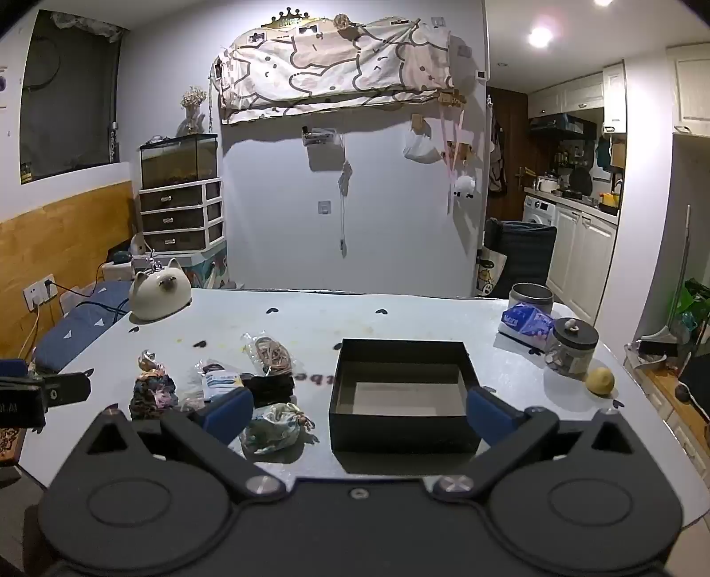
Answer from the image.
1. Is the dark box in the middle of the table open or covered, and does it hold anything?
Open and empty
2. What's the distance from my viewpoint to the lemon located at (600, 381) in meters?
Around 0.464 metres.
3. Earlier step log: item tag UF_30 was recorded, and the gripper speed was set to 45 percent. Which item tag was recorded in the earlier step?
UF_30
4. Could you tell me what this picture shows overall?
A robot gripper faces a white table holding an open black box, small bagged items, canisters and a round yellowish object, with a kitchen visible in the background.
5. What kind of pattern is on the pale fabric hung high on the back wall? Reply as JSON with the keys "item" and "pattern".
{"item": "pale fabric", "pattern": "outlined cartoon shapes"}
6. Tell me how far into the scene the spot at (262, 171) sits, measured from the camera. In meters, please.
Around 1.299 metres.
